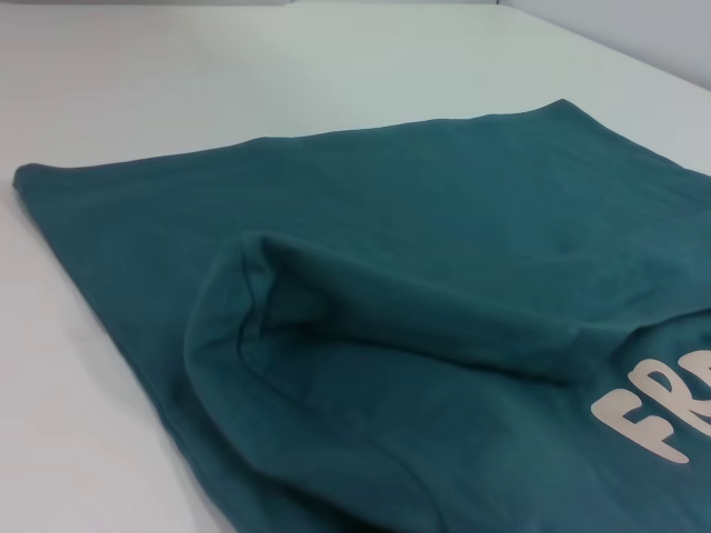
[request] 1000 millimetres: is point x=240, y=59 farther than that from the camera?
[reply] no
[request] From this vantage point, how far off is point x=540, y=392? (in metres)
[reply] about 0.33 metres
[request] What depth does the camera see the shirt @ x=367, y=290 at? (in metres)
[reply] about 0.31 metres
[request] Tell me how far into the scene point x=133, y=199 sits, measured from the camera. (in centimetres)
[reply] about 42 centimetres
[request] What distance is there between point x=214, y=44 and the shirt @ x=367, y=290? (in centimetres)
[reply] about 49 centimetres
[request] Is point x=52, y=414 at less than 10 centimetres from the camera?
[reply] no
